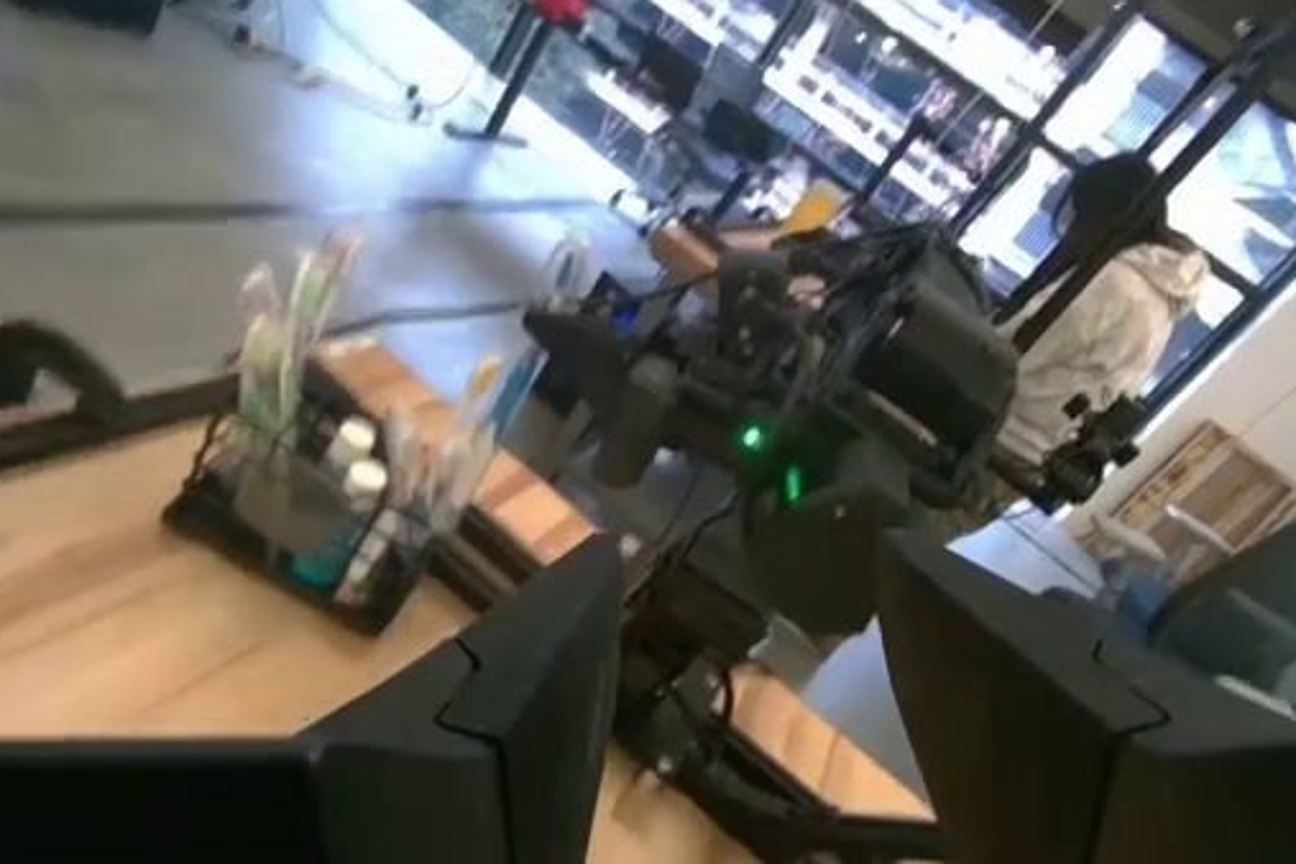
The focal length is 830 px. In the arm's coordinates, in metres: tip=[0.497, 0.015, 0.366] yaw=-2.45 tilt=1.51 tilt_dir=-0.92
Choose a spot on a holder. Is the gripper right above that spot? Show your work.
Holder: pixel (259, 504)
Going straight down, the gripper lands: below the picture
Offset right in the picture ≈ -0.114 m
Offset up in the picture ≈ 0.319 m
Picture right, in the arm's axes = (cos(yaw), sin(yaw)) = (cos(-2.45), sin(-2.45)) = (-0.770, -0.638)
Picture up, in the arm's axes = (-sin(yaw), cos(yaw)) = (0.638, -0.770)
Move = offset right × picture right + offset up × picture up = -0.114 × (-0.770, -0.638) + 0.319 × (0.638, -0.770) = (0.291, -0.173) m
New position = tip + move = (0.497, 0.015) + (0.291, -0.173) = (0.788, -0.158) m
Length of the move = √(0.291² + (-0.173)²) = 0.339 m
Lined up (within 0.02 m)? 0.339 ≥ 0.02, so no
